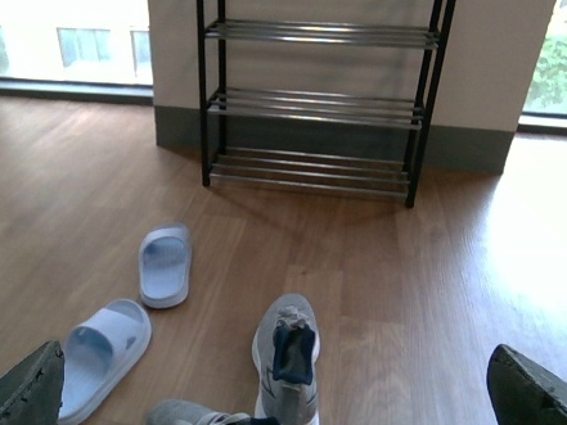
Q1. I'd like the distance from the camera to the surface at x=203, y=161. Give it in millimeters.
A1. 1251 mm

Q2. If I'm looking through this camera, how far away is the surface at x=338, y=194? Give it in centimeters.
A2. 126.1 cm

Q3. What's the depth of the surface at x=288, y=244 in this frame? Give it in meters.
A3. 1.049 m

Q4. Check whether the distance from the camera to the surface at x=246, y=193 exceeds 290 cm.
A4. No

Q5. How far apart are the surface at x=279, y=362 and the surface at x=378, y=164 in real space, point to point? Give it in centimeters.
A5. 90.4 cm

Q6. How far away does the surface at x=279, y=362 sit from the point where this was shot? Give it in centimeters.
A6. 58.8 cm

